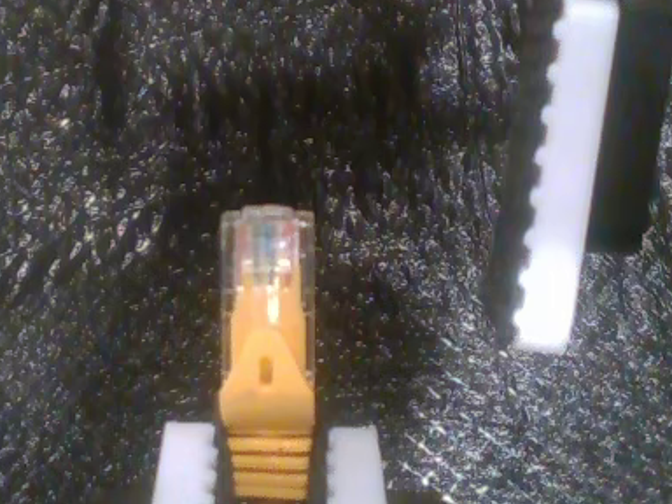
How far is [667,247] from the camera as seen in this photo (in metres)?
0.400

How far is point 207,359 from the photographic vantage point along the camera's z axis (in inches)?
15.66

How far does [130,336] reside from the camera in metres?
0.399

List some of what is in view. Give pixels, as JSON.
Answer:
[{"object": "plug", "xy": [268, 251]}]

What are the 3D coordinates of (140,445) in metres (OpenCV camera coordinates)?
(-0.072, 0.072, 0.395)

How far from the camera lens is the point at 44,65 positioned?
408 mm

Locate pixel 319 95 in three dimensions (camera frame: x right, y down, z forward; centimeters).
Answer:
(-0.6, -6.0, 40.4)

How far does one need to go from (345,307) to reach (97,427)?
10.3 cm

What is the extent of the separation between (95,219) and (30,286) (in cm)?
3.5

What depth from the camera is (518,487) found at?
393mm

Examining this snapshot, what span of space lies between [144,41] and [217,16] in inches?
1.18

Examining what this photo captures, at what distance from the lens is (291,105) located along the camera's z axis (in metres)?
0.404

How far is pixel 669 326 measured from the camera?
0.398m

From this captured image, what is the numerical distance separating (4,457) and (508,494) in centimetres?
18.6

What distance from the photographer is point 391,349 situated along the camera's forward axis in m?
0.398
